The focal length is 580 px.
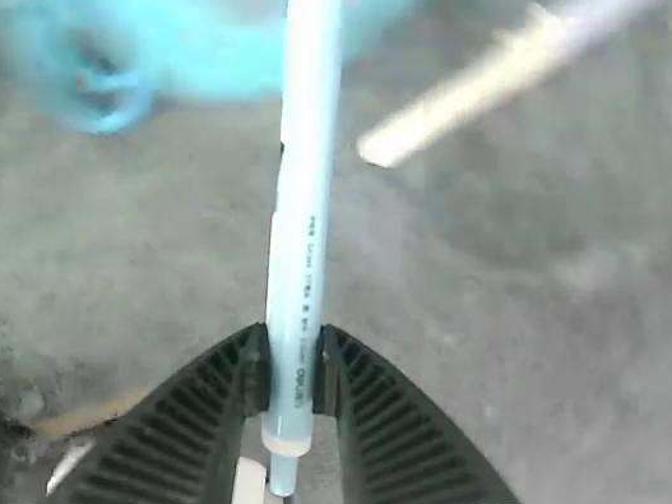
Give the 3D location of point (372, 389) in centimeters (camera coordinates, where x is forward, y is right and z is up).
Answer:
(11.2, 0.7, -2.6)

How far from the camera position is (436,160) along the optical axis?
0.744ft

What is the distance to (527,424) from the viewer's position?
267 millimetres

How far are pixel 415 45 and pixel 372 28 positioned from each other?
0.055 feet

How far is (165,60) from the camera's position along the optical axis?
0.677ft

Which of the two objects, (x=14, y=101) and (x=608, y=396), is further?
(x=608, y=396)

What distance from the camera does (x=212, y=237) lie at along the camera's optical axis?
0.751 ft

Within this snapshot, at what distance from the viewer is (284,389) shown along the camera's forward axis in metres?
0.131

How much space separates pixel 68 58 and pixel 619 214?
0.721ft

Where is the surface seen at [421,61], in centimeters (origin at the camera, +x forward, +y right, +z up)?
(21.5, 3.2, 7.0)

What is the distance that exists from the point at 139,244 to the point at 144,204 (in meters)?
0.016

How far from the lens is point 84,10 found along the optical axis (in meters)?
0.199

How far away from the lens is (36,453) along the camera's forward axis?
248 mm

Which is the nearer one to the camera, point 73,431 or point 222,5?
point 222,5

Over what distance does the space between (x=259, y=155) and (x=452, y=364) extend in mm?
122

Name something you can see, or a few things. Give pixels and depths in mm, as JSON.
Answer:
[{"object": "white pen", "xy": [525, 55], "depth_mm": 214}, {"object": "light blue pen", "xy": [302, 190], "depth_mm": 122}]

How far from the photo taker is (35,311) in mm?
232

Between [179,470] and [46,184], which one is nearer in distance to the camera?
[179,470]
